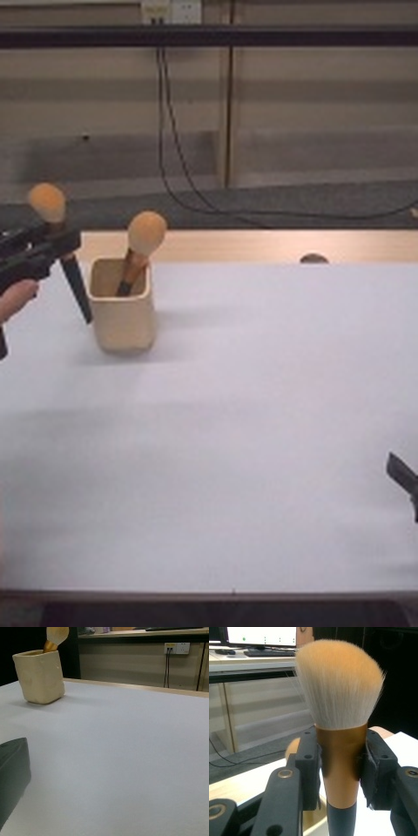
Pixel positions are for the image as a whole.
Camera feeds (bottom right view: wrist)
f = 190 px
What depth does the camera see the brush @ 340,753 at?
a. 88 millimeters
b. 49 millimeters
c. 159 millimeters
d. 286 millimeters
a
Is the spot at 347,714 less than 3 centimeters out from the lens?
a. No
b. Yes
a
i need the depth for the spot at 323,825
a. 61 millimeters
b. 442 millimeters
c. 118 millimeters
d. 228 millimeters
d
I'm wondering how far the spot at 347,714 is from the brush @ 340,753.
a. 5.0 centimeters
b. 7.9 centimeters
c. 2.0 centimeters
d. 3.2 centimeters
c
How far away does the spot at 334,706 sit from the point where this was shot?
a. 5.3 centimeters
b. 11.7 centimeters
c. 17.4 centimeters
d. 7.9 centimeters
d
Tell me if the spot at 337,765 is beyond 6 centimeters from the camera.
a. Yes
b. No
a
